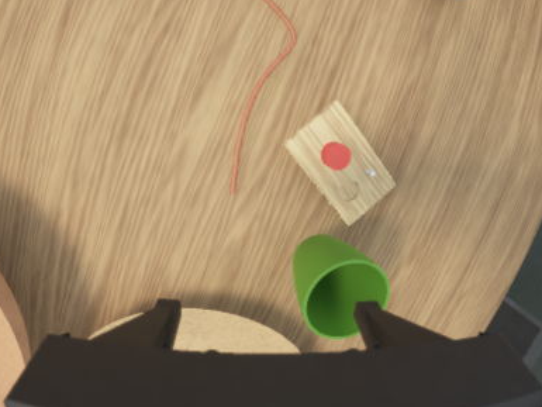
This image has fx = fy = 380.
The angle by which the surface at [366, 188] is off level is 1°.
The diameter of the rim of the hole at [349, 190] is 2 centimeters.
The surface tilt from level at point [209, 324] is 28°.
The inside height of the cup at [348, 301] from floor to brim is 7 centimeters.
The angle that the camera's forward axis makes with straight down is 20°.
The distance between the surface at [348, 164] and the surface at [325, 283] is 11 centimeters.
